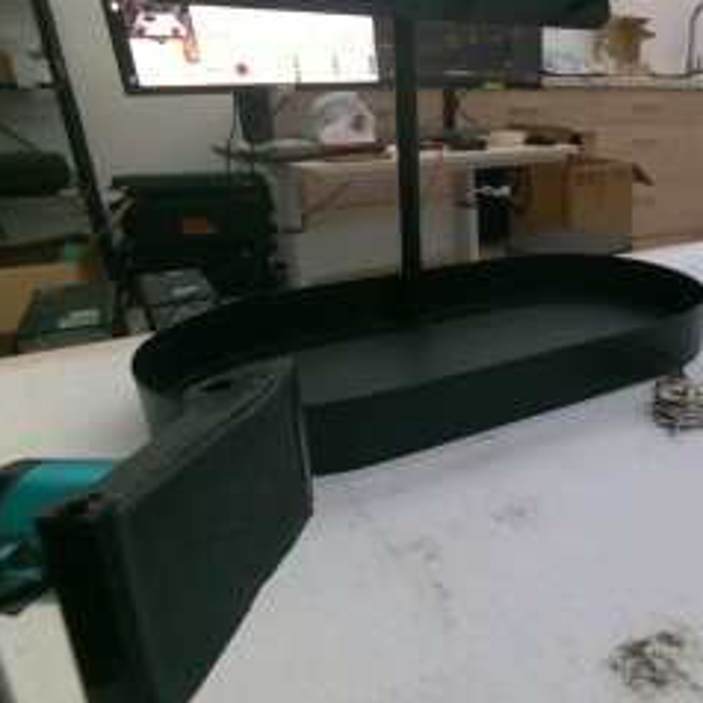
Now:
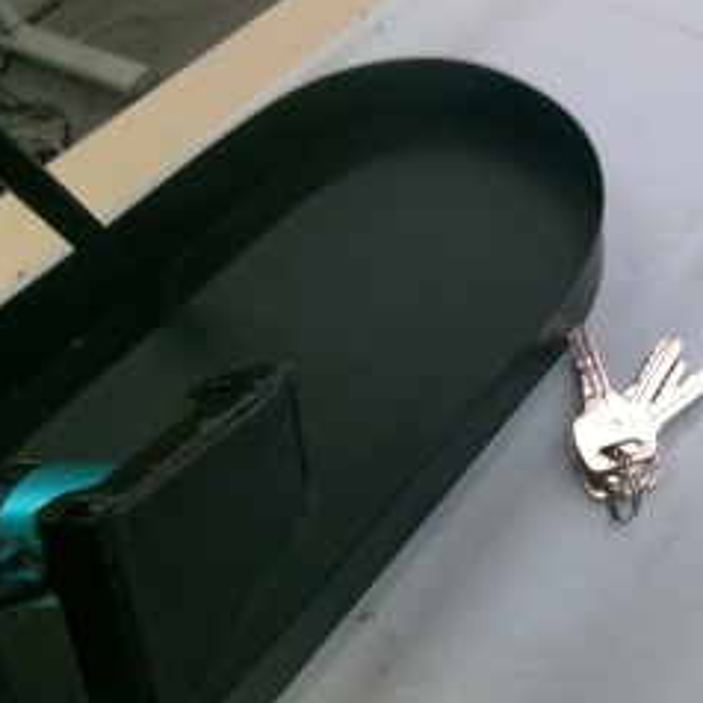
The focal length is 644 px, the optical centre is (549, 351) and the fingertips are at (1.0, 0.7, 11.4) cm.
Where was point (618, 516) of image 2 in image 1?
[674, 433]
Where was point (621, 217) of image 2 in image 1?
out of view
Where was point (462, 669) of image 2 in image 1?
[540, 465]
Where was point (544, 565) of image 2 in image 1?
[616, 441]
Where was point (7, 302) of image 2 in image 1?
[354, 283]
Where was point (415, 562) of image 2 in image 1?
[528, 425]
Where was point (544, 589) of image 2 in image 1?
[612, 449]
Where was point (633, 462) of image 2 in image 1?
[691, 402]
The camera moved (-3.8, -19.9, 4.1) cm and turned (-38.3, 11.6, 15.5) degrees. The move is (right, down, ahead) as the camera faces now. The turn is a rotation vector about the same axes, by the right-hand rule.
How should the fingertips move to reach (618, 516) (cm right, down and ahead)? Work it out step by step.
Match in image 1: (674, 433)
Lens distortion: small
With the camera's turn undone = (674, 433) rotated by (38.3, -11.6, -15.5) degrees = (502, -55)
Disparity in y = -55 - 516 = -571 px
Pixels from centre = -55 - 351 = -406 px
Depth = (focal length * move down - pixels from centre * move ahead) / disparity = (644 * (-19.9) - (-406) * 4.1) / (-571) = (-12815.6 - (-1664.6)) / (-571) = -11151 / (-571) = 19.5 cm
Right of the camera = (x - centre x) * depth / focal length = (618 - 549) * 19.5 / 644 = 2.1 cm
Down from the camera = (y - centre y) * depth / focal length = (516 - 351) * 19.5 / 644 = 5.0 cm
Offset = (right, down, depth) - fingertips = (2.1, 5.0, 19.5) - (1.0, 0.7, 11.4) = (1.1, 4.3, 8.1) cm
Would closing now pinch that exact spot? no
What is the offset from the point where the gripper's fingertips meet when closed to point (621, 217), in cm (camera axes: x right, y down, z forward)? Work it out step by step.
Match in image 1: out of view, so can't triangulate
Depth ≈ 25.2 cm
Right of the camera = (x - centre x) * depth / focal length = (621 - 549) * 25.2 / 644 = 2.8 cm
Down from the camera = (y - centre y) * depth / focal length = (217 - 351) * 25.2 / 644 = -5.2 cm
Offset = (right, down, depth) - fingertips = (2.8, -5.2, 25.2) - (1.0, 0.7, 11.4) = (1.8, -5.9, 13.8) cm
Would closing now pinch that exact spot? no
